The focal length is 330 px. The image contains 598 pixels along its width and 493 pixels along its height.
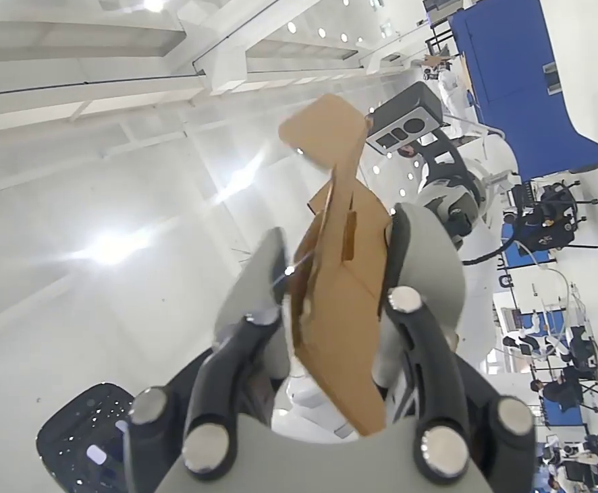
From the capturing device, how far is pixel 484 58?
1038 mm

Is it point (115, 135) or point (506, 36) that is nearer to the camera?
point (506, 36)

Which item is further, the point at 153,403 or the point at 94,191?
the point at 94,191

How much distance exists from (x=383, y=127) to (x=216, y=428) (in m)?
0.275

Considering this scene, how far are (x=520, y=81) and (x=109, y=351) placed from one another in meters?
4.098

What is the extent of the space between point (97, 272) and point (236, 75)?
10.998 ft

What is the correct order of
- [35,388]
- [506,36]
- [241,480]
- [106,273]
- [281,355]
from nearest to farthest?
[241,480] → [281,355] → [506,36] → [35,388] → [106,273]

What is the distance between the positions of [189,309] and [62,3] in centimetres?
358.6

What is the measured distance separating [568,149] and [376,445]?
1419mm

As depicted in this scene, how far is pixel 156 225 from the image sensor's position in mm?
4174

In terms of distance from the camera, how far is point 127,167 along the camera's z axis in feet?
13.441

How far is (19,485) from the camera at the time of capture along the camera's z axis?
2835 millimetres

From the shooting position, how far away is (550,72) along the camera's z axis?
0.959m

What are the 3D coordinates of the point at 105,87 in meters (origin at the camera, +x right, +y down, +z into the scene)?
(-2.196, -1.827, 3.685)

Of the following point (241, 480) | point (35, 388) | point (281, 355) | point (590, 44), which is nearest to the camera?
point (241, 480)

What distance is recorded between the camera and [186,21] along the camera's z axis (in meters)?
4.489

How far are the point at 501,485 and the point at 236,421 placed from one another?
2.05 inches

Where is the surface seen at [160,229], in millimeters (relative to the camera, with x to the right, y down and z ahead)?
(-1696, -219, 4192)

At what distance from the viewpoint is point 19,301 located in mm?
3185

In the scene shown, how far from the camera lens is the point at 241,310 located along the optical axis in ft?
0.321

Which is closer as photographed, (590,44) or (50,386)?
(590,44)

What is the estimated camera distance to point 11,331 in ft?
10.104

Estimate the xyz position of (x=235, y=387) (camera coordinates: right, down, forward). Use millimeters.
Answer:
(-13, 31, 74)
